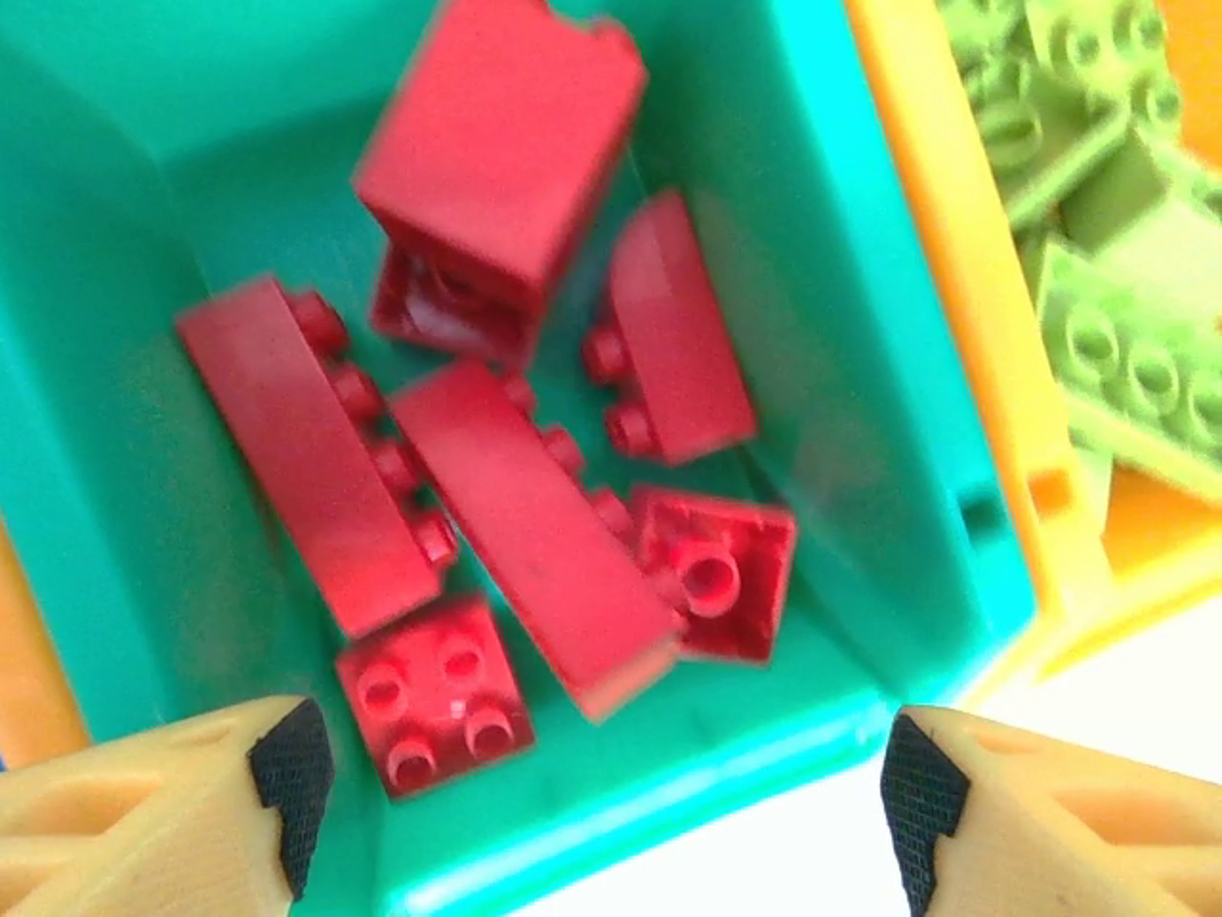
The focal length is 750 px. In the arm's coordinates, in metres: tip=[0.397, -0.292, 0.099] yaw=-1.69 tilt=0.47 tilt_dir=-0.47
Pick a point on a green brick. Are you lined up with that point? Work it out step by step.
Green brick: pixel (1135, 367)
Where the gripper would land: (568, 663)
Offset right in the image ≈ 0.116 m
Offset up in the image ≈ 0.054 m
Image right, in the arm's axes = (cos(yaw), sin(yaw)) = (cos(-1.69), sin(-1.69)) = (-0.119, -0.993)
Image up, in the arm's axes = (-sin(yaw), cos(yaw)) = (0.993, -0.119)
Move = offset right × image right + offset up × image up = 0.116 × (-0.119, -0.993) + 0.054 × (0.993, -0.119) = (0.040, -0.122) m
New position = tip + move = (0.397, -0.292) + (0.040, -0.122) = (0.437, -0.414) m
Distance to move = √(0.040² + (-0.122)²) = 0.128 m
Lined up (within 0.02 m)? 0.128 ≥ 0.02, so no
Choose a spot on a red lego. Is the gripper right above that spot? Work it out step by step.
Red lego: pixel (298, 409)
Where the gripper would land: (568, 663)
Offset right in the image ≈ -0.048 m
Offset up in the image ≈ 0.044 m
Image right, in the arm's axes = (cos(yaw), sin(yaw)) = (cos(-1.69), sin(-1.69)) = (-0.119, -0.993)
Image up, in the arm's axes = (-sin(yaw), cos(yaw)) = (0.993, -0.119)
Move = offset right × image right + offset up × image up = -0.048 × (-0.119, -0.993) + 0.044 × (0.993, -0.119) = (0.049, 0.042) m
New position = tip + move = (0.397, -0.292) + (0.049, 0.042) = (0.446, -0.250) m
Distance to move = √(0.049² + 0.042²) = 0.065 m
Lined up (within 0.02 m)? 0.065 ≥ 0.02, so no
